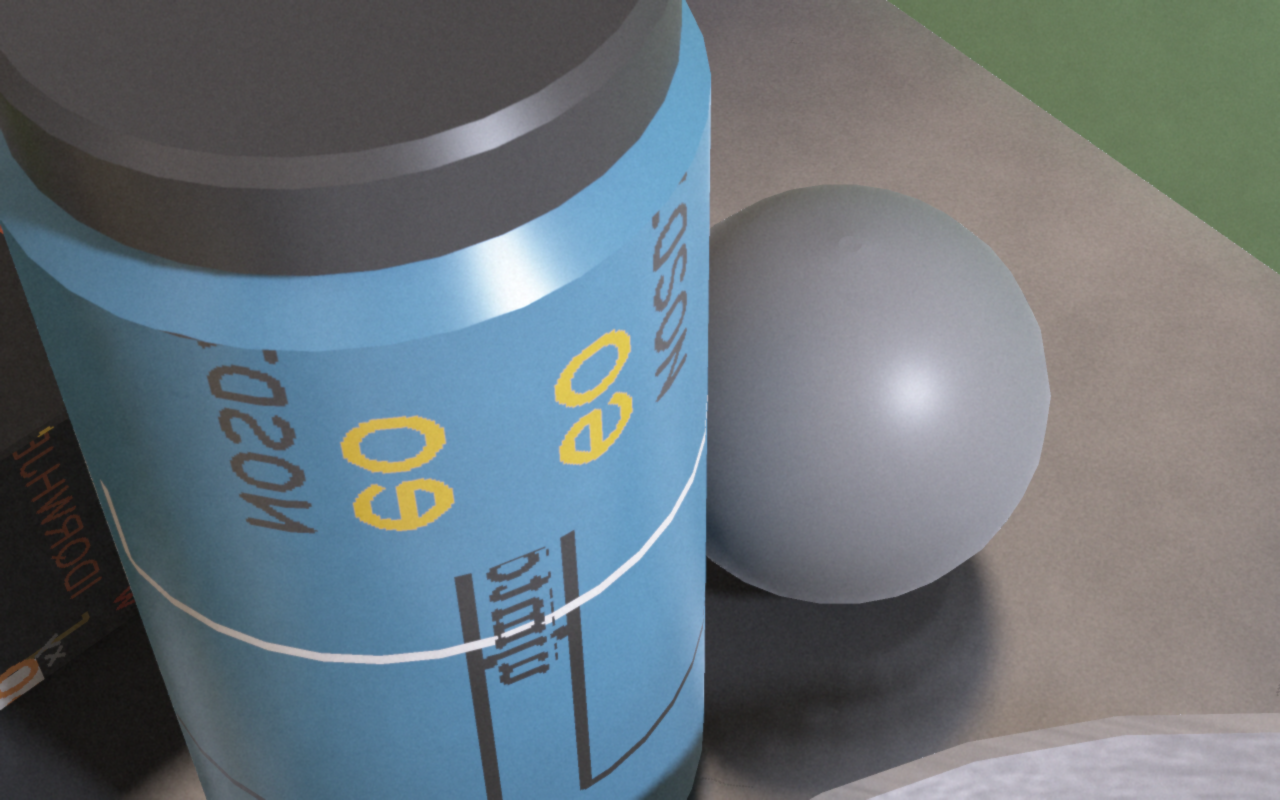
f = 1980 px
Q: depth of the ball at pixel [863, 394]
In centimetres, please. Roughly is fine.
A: approximately 28cm
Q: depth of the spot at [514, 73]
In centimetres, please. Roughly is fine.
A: approximately 18cm
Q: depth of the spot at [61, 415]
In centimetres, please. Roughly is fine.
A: approximately 29cm
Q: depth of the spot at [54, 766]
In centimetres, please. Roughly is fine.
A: approximately 31cm
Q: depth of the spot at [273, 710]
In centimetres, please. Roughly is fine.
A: approximately 24cm
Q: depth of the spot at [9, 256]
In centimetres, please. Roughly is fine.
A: approximately 32cm
